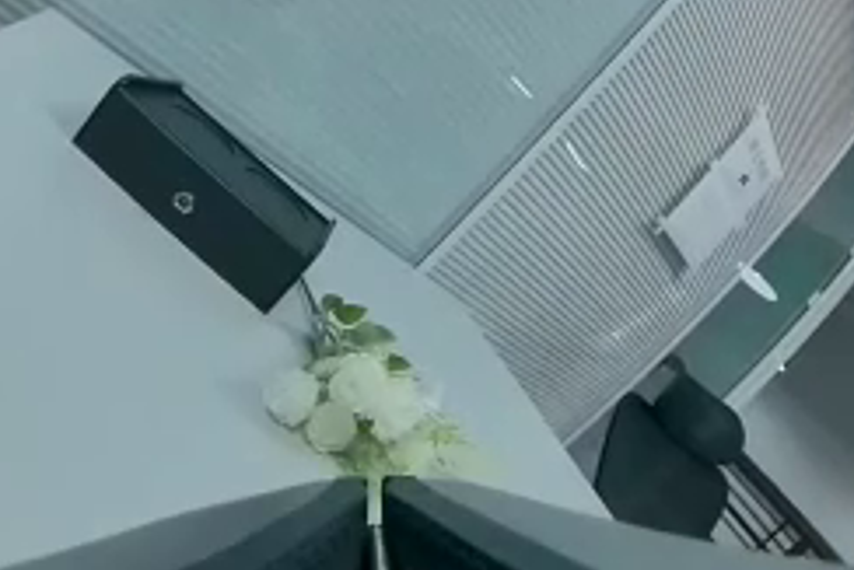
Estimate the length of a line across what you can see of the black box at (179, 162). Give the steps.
Real size: about 23.8 cm
Edges: (105, 96), (303, 274)
Apparent size = sqrt((303 - 105)^2 + (274 - 96)^2) = 266 px
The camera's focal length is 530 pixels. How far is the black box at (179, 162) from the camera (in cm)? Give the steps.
Distance = focal length * real size / apparent size = 530 * 23.8 / 266 = 47.4 cm
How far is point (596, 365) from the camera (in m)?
1.615
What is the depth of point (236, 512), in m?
0.089
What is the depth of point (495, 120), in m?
1.063
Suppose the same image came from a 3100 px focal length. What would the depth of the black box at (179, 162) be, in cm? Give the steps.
Distance = focal length * real size / apparent size = 3100 * 23.8 / 266 = 277.4 cm
